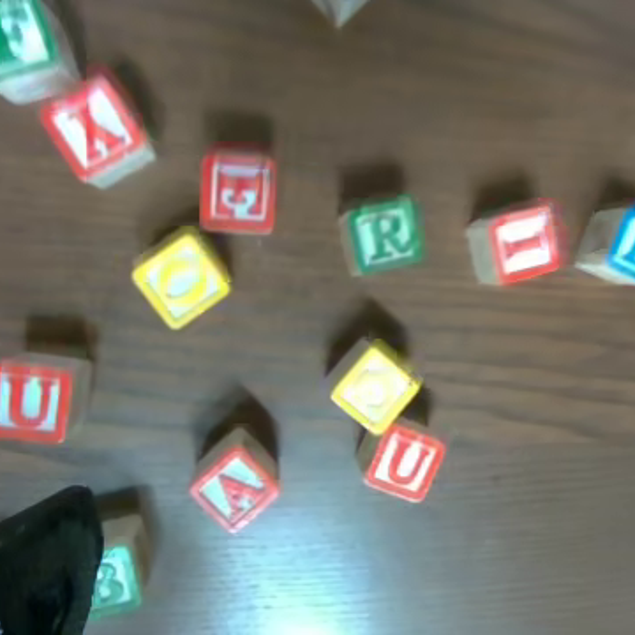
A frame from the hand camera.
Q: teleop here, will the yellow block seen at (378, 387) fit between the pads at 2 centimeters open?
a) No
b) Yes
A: a)
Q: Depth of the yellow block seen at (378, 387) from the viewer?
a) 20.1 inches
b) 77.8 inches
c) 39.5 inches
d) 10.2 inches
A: d)
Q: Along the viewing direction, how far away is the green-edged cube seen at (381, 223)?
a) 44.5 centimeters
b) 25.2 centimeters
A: b)
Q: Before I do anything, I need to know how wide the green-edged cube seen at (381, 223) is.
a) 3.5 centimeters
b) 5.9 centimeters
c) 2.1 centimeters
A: a)
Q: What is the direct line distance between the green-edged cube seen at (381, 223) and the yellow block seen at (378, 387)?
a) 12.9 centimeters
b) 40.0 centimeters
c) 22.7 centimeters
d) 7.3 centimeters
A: d)
